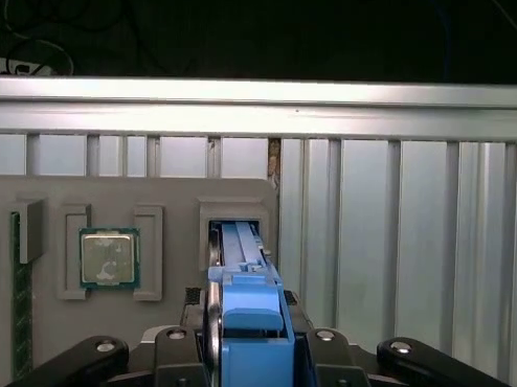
Guess how far the disk seen at (x=248, y=302) is from the lens. Measure in m. Return JSON.
Answer: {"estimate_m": 0.125}
Does the processor seen at (x=110, y=257) have a width larger than 0.024 m? Return JSON.
Answer: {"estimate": true}
Distance of the processor seen at (x=110, y=257) relative to the parts holder seen at (x=165, y=192)? Measure in m. Return JSON.
Answer: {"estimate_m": 0.052}
